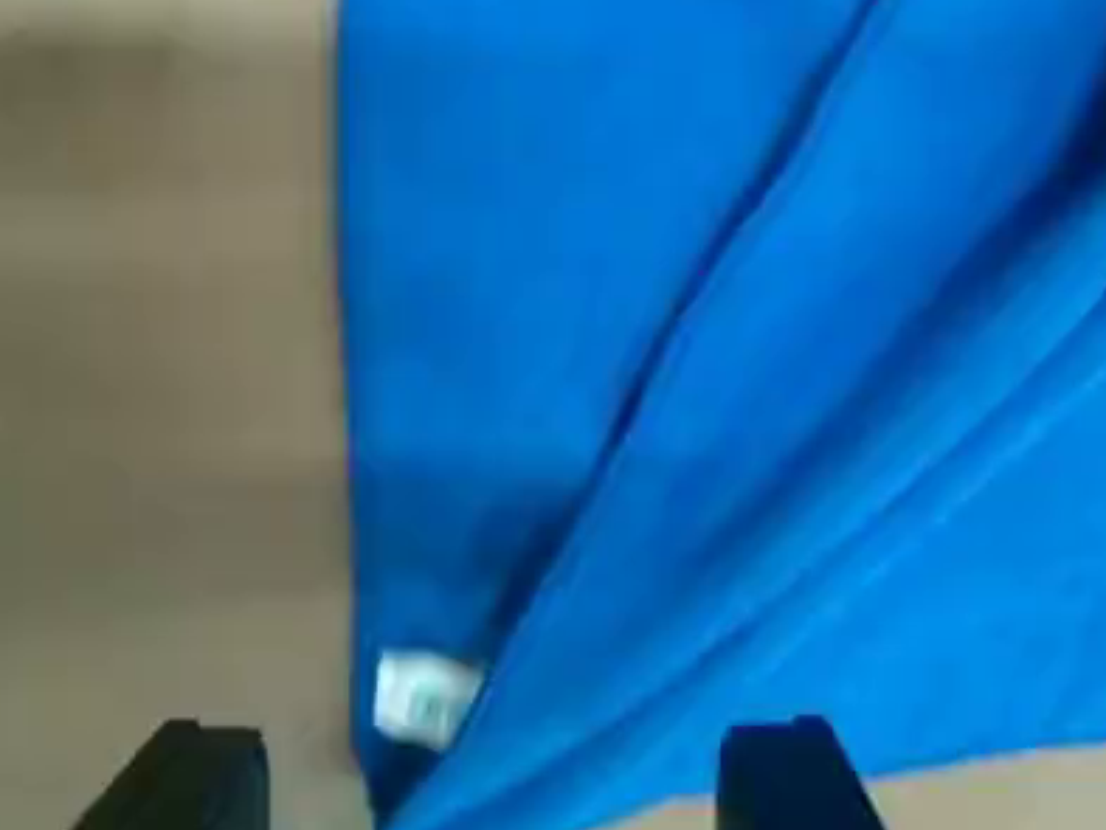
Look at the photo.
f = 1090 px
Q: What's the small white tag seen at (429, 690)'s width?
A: Something like 0.9in.
